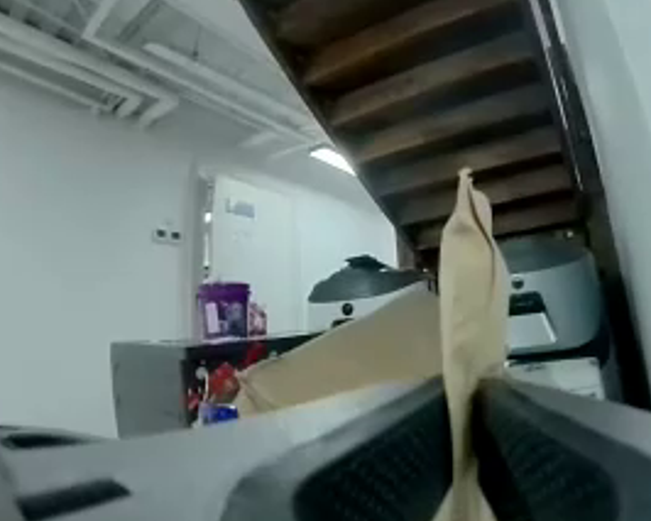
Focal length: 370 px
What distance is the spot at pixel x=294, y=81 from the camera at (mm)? 1846 mm
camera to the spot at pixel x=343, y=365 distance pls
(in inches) 19.2 in
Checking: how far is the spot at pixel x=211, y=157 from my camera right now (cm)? 300.5 cm
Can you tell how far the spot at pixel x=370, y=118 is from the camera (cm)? 191.9 cm
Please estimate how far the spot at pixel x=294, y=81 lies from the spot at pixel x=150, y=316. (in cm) 178.4 cm
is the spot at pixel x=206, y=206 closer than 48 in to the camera no
